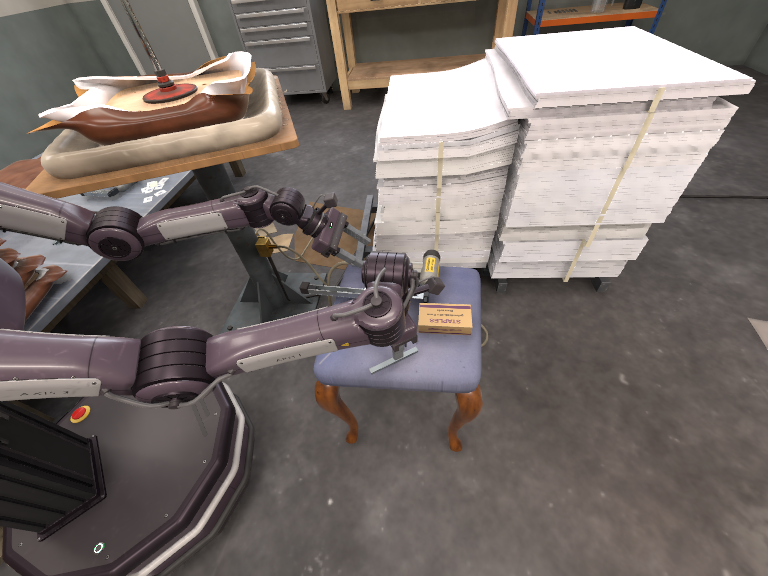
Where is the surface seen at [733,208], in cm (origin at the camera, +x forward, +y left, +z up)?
(164.4, -174.9, 39.8)

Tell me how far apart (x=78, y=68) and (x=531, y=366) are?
4.828 meters

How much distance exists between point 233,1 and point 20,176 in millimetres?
2095

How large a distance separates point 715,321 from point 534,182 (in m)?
0.957

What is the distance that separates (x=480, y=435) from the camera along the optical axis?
40.12 inches

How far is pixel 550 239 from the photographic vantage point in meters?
1.112

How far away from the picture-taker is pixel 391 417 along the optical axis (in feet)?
3.547

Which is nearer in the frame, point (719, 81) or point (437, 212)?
point (719, 81)

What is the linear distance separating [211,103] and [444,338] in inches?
29.18

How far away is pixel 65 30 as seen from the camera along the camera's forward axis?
10.356 ft

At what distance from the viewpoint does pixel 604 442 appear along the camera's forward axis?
97.6cm

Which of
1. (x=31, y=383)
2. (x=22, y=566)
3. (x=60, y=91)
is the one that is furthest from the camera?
(x=60, y=91)

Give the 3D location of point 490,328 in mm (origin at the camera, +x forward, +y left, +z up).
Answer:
(1284, -416, -158)

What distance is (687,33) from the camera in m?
2.870

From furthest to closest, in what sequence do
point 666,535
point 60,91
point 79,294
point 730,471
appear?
point 60,91 > point 79,294 > point 730,471 > point 666,535

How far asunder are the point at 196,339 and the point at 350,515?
0.746 metres

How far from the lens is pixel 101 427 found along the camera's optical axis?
2.848ft

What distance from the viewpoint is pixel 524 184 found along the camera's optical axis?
0.930m

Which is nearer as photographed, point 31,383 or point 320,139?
point 31,383

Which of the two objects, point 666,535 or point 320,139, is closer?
point 666,535

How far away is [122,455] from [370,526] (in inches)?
25.84

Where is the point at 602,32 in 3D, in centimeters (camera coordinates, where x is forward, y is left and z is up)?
(108.4, -72.1, 84.3)

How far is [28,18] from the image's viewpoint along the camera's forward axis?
9.404ft
